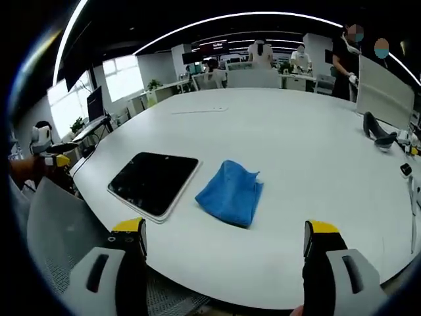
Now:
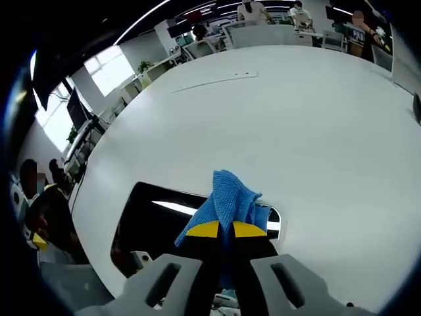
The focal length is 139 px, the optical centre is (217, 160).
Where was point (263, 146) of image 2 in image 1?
[203, 142]
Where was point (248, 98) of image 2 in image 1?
[210, 123]
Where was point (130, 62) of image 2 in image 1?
[142, 76]
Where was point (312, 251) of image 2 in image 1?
[207, 178]
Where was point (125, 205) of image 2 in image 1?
[127, 162]
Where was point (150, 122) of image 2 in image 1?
[152, 129]
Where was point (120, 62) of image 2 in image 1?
[133, 73]
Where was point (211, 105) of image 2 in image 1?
[189, 124]
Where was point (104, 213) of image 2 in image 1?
[110, 169]
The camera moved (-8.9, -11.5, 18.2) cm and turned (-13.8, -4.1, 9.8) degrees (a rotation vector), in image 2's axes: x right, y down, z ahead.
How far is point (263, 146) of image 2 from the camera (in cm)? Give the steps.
In image 1: (203, 142)
Lens distortion: small
With the camera's turn undone = (203, 142) rotated by (13.8, 4.1, -9.8) degrees = (206, 109)
Disparity in x = 206 - 263 = -57 px
Pixels from centre = 206 - 217 = -11 px
Depth = (focal length * move right - pixels from centre * move ahead) / disparity = (139 * (-8.9) - (-11) * 18.2) / (-57) = (-1237.1 - (-200.2)) / (-57) = -1036.9 / (-57) = 18.2 cm
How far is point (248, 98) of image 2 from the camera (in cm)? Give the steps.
In image 1: (210, 123)
Lens distortion: too large to triangulate
Estimated depth ≈ 26.6 cm
